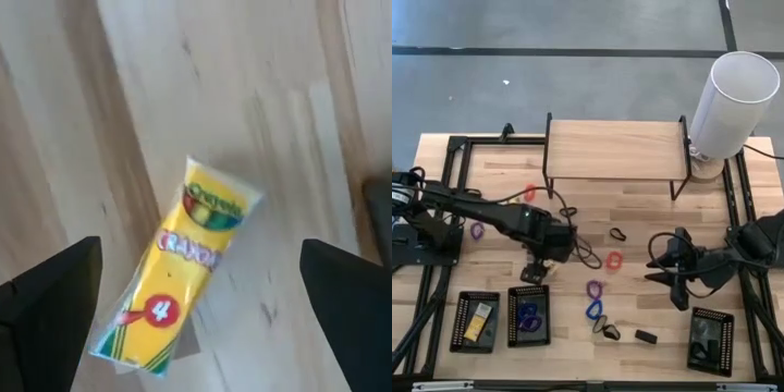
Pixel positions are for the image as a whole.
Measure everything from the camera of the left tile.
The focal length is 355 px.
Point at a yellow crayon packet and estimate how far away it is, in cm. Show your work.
Location: (173, 267)
Endpoints: (125, 364), (226, 173)
Apparent span = √((226 - 125)² + (364 - 173)²) = 216 px
Actual span ≈ 9.4 cm
Depth = focal length · actual span / apparent span = 355 · 9.4 / 216 = 15.4 cm
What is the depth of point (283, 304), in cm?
17.5
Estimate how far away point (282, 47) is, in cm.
15.1
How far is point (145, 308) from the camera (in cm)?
14.5
